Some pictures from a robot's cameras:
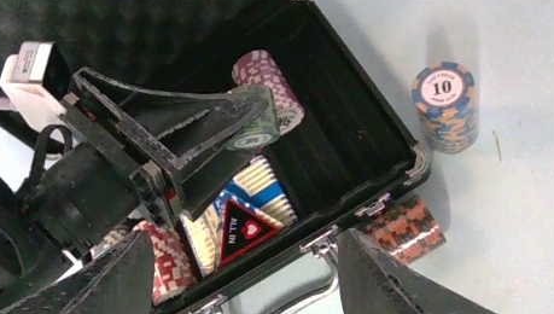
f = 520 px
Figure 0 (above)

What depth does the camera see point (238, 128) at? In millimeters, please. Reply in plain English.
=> About 328 mm from the camera.
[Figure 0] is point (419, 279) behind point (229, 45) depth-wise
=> No
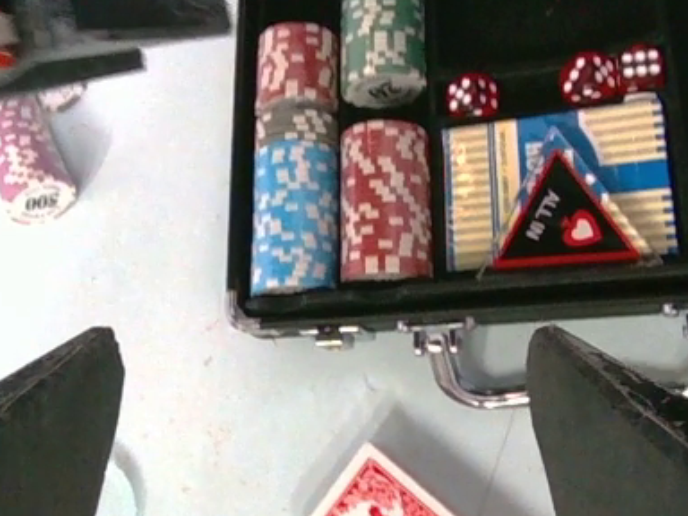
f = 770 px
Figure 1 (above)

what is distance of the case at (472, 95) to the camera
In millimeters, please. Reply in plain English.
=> Roughly 344 mm from the viewpoint.
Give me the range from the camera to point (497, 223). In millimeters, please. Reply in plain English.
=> The depth is 325 mm.
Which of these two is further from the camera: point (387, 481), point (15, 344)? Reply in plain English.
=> Point (15, 344) sits farther back.
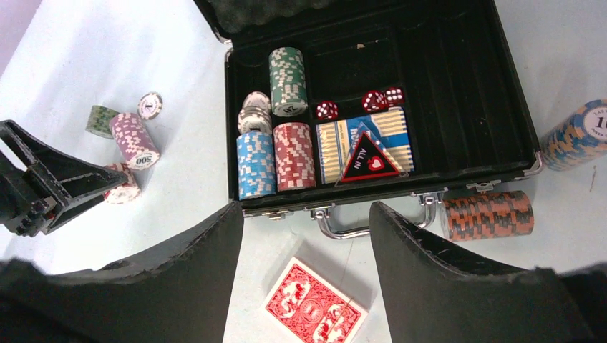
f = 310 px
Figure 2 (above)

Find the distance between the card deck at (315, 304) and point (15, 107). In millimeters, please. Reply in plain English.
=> Straight line: 592 mm.
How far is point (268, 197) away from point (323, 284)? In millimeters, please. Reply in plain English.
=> It comes to 102 mm.
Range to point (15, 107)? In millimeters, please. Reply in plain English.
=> Point (15, 107) sits about 513 mm away.
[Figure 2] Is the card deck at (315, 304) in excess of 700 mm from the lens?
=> No
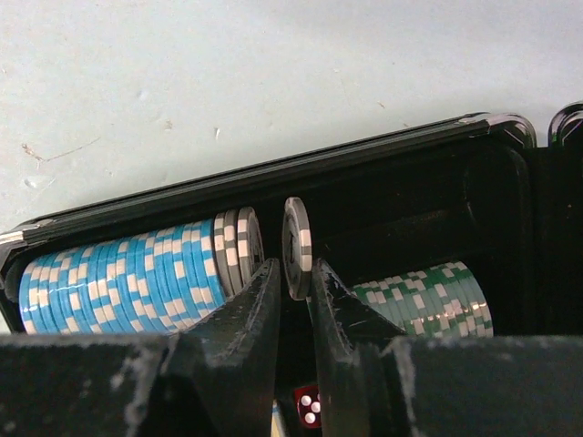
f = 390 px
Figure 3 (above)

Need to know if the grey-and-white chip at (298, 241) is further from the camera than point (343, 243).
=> No
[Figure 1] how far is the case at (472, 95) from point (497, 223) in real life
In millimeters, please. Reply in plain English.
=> Roughly 61 mm in a straight line.
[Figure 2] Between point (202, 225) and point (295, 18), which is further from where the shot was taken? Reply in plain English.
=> Point (295, 18), it's more distant.
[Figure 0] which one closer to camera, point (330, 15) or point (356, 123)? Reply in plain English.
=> Point (356, 123).
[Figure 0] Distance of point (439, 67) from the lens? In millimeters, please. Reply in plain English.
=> The depth is 363 mm.
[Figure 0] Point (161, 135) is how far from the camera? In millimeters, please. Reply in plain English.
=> Its depth is about 310 mm.
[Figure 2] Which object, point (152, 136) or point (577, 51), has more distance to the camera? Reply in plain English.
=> Probably point (152, 136).
